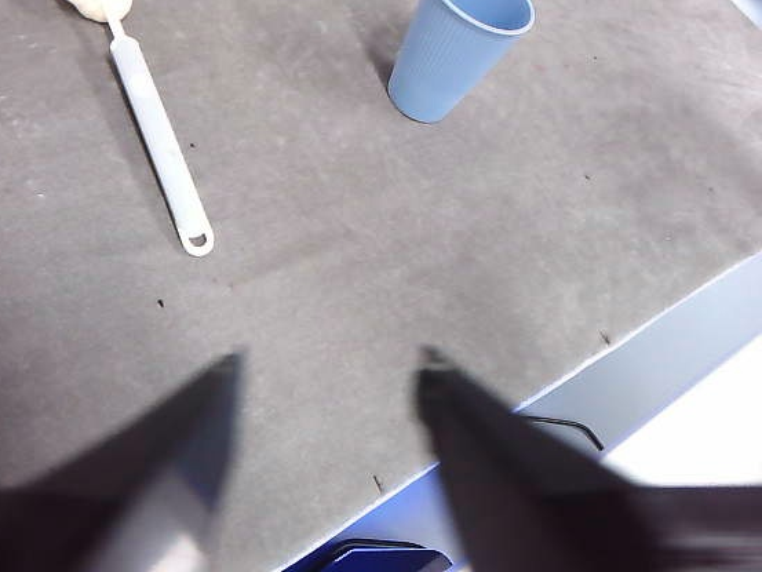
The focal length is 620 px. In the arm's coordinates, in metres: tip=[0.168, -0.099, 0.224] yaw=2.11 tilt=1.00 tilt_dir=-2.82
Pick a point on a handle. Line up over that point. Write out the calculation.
Handle: pixel (193, 228)
Where the gripper would land: (188, 560)
Error right in the picture ≈ -0.021 m
Error up in the picture ≈ 0.177 m
Picture right, in the arm's axes = (cos(yaw), sin(yaw)) = (cos(2.11), sin(2.11)) = (-0.513, 0.858)
Picture up, in the arm's axes = (-sin(yaw), cos(yaw)) = (-0.858, -0.513)
Move = error right * picture right + error up * picture up = -0.021 * (-0.513, 0.858) + 0.177 * (-0.858, -0.513) = (-0.141, -0.109) m
New position = tip + move = (0.168, -0.099) + (-0.141, -0.109) = (0.027, -0.208) m
Length of the move = sqrt((-0.141)^2 + (-0.109)^2) = 0.178 m
Already lined up (within 0.02 m)? 0.178 >= 0.02, so no
